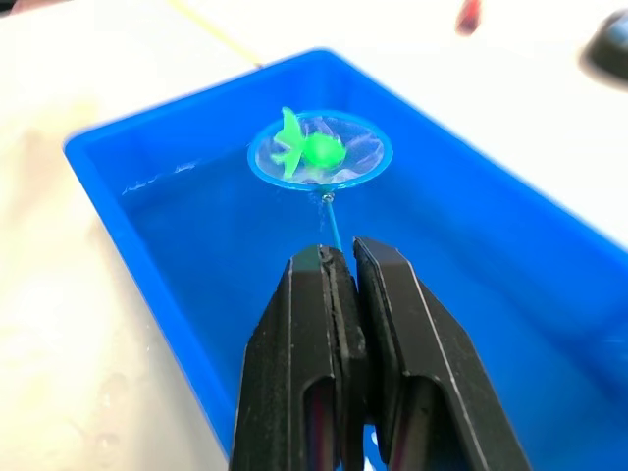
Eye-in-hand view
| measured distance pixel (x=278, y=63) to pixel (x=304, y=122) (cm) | 7.1 |
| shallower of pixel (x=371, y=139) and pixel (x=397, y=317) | pixel (x=397, y=317) |
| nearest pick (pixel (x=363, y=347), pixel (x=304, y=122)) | pixel (x=363, y=347) |
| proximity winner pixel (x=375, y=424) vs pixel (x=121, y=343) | pixel (x=375, y=424) |
